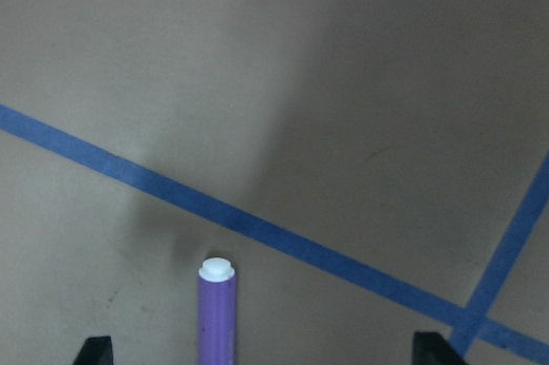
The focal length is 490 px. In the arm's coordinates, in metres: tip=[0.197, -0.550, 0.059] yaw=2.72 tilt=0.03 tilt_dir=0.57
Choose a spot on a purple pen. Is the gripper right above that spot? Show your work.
Purple pen: pixel (219, 347)
Where the gripper would land: (252, 284)
Error right in the picture ≈ -0.015 m
Error up in the picture ≈ -0.023 m
Picture right, in the arm's axes = (cos(yaw), sin(yaw)) = (cos(2.72), sin(2.72)) = (-0.912, 0.409)
Picture up, in the arm's axes = (-sin(yaw), cos(yaw)) = (-0.409, -0.912)
Move = error right × picture right + error up × picture up = -0.015 × (-0.912, 0.409) + (-0.023) × (-0.409, -0.912) = (0.023, 0.015) m
Target = tip + move = (0.197, -0.550) + (0.023, 0.015) = (0.220, -0.535) m
Length of the move = √(0.023² + 0.015²) = 0.027 m
Lined up (within 0.02 m)? 0.027 ≥ 0.02, so no
